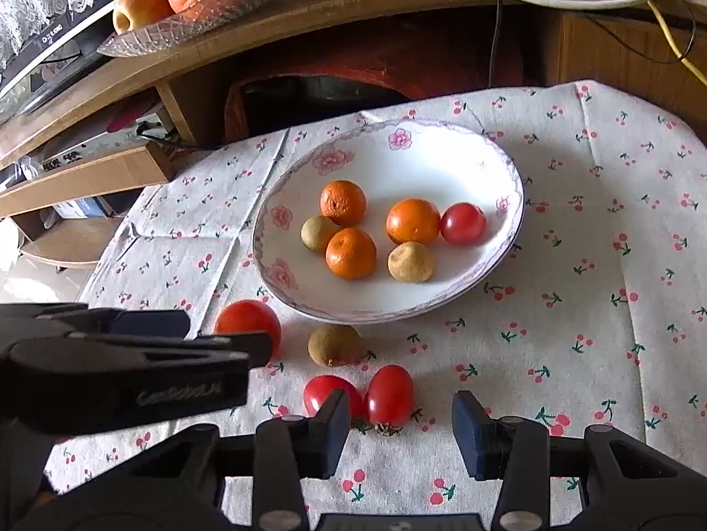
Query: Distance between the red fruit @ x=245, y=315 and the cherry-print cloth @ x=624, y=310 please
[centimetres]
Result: around 22.8 cm
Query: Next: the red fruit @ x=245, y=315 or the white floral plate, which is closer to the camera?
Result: the red fruit
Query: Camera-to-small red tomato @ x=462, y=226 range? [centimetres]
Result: around 24.5 cm
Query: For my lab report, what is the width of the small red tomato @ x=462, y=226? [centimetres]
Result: around 2.8 cm
